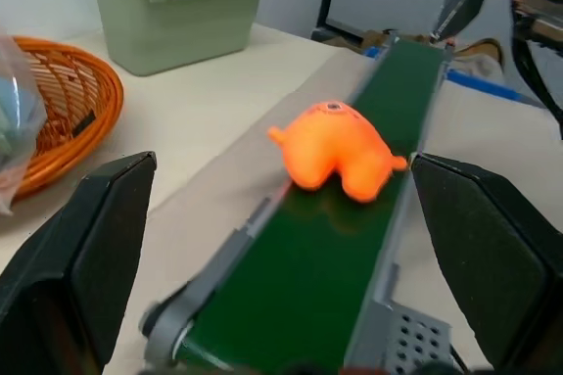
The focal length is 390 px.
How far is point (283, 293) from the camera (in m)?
0.228
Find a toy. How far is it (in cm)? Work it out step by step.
Pixel: (333, 151)
Edges: (297, 117), (376, 196)
Size in pixels = √((376 − 297)² + (196 − 117)²) = 112 px
Physical size ≈ 8.7 cm
Depth = focal length × physical size ÷ size in pixels = 390 × 8.7 ÷ 112 = 30.3 cm
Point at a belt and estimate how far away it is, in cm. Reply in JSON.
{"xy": [318, 277], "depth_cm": 24.0}
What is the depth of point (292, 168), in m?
0.302
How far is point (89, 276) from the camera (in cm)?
6.3
